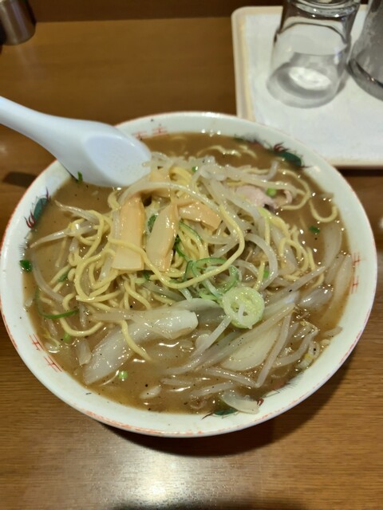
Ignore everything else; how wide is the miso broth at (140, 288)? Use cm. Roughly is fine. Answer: 18 centimeters
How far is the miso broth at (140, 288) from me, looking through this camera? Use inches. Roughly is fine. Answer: 12 inches
